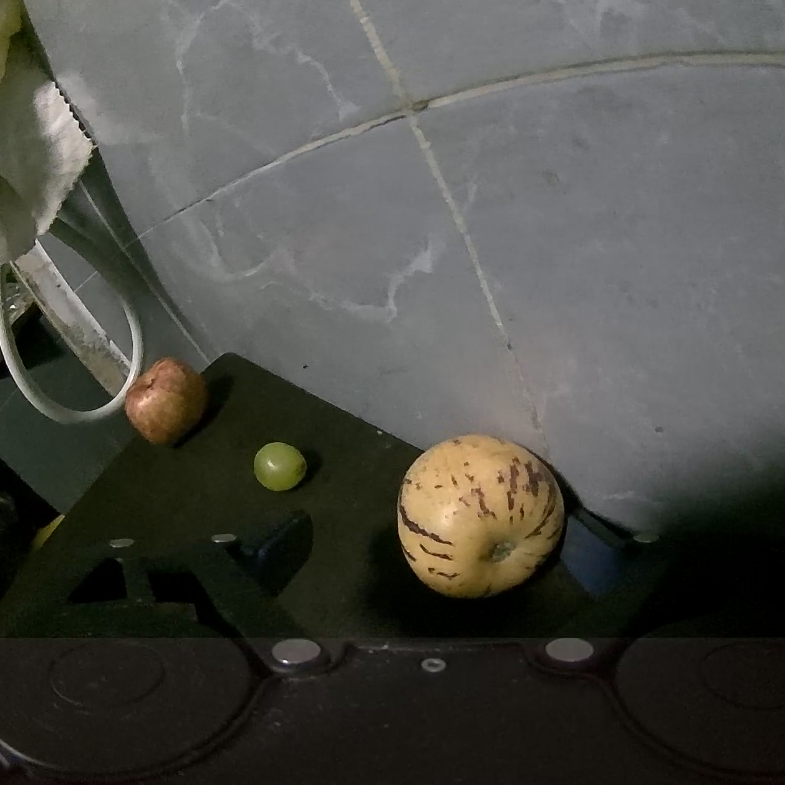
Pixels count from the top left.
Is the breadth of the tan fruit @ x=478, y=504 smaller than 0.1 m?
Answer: Yes.
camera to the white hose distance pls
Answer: About 0.410 m.
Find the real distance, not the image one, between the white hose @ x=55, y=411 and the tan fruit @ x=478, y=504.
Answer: About 0.532 m.
